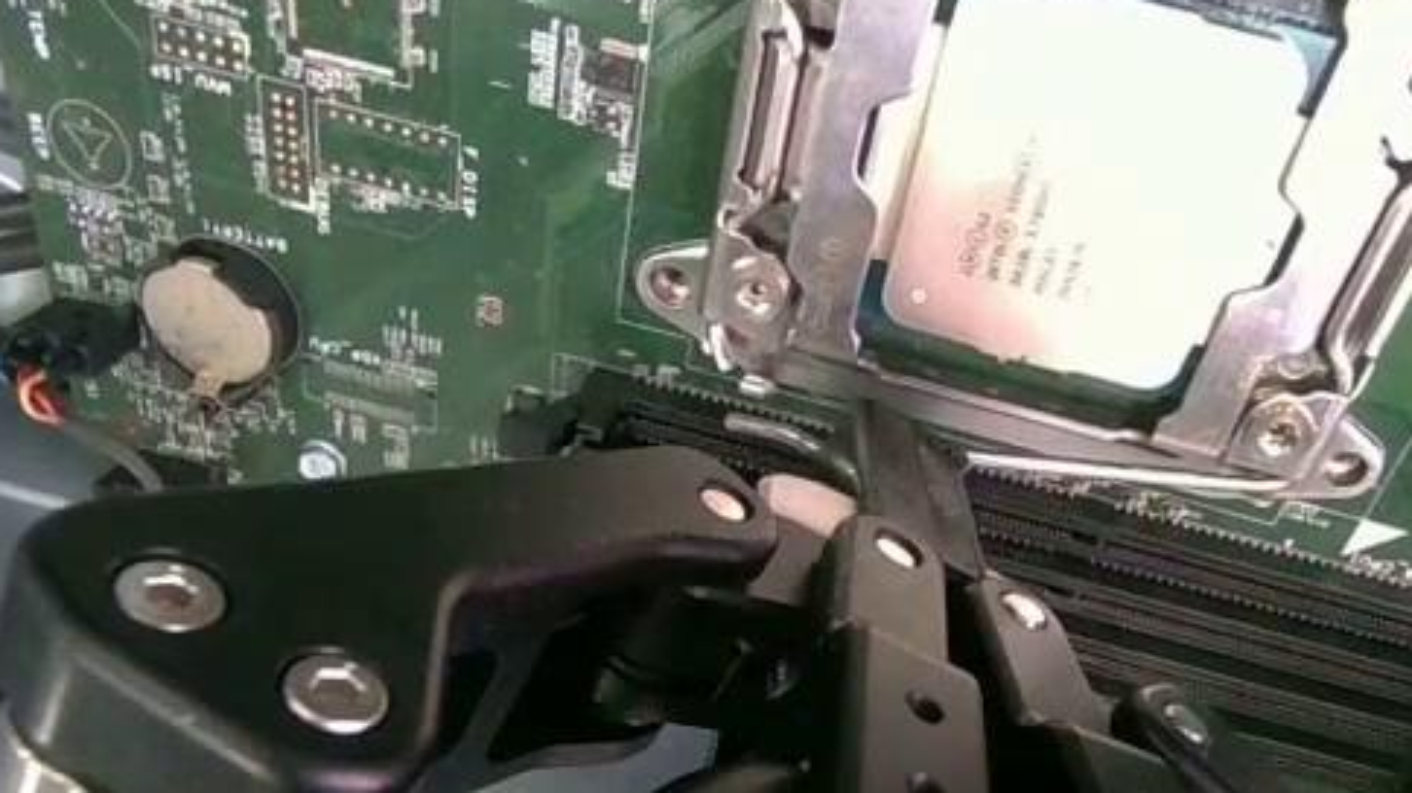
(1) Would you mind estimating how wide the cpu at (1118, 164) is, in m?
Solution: About 0.044 m
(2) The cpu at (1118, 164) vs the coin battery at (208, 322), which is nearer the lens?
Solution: The cpu
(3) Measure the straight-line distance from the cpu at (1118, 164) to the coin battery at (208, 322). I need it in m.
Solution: About 0.129 m
